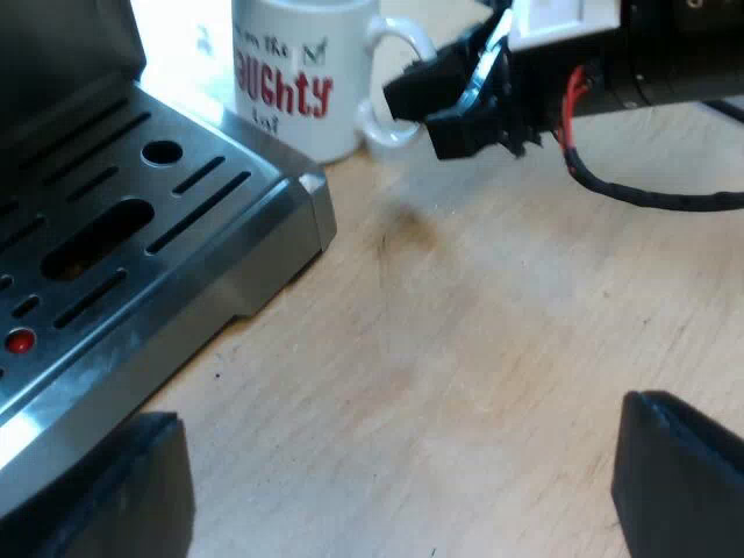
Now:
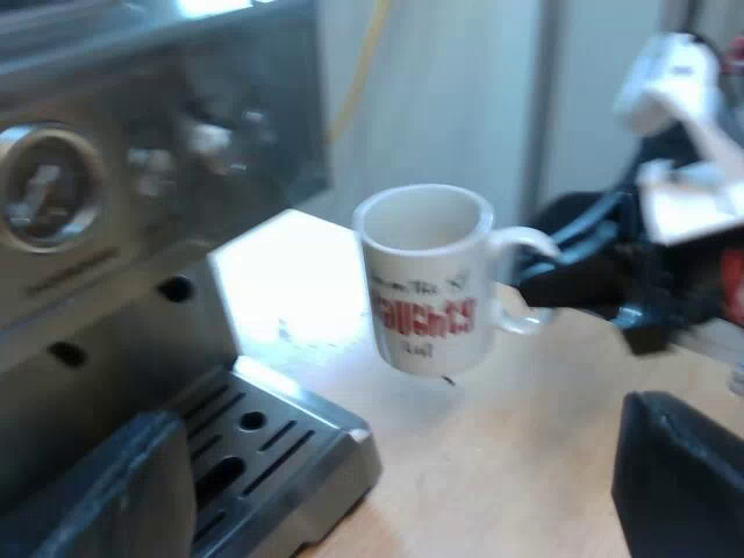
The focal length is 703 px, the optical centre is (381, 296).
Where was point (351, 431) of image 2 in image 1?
[299, 178]
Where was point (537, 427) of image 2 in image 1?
[526, 189]
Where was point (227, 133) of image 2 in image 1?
out of view
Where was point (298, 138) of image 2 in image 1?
out of view
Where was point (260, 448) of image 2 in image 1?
[175, 189]
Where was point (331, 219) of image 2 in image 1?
out of view
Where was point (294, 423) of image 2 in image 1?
[221, 160]
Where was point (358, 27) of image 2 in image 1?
out of view
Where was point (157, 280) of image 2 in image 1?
out of view
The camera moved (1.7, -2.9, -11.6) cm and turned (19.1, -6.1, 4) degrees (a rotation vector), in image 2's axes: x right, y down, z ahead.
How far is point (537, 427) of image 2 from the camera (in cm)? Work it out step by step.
Match in image 1: (526, 189)
Lens distortion: small
With the camera's turn undone = (526, 189) rotated by (-19.1, 6.1, -4) degrees = (607, 413)
Disparity in x = 607 - 537 = 70 px
Pixels from centre = 607 - 381 = 226 px
Depth = (focal length * move right - pixels from centre * move ahead) / disparity = (703 * 1.7 - 226 * (-11.6)) / 70 = (1195.1 - (-2621.6)) / 70 = 3816.7 / 70 = 54.5 cm
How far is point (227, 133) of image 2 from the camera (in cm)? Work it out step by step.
Match in image 1: out of view, so can't triangulate
Depth by eye ≈ 30.0 cm
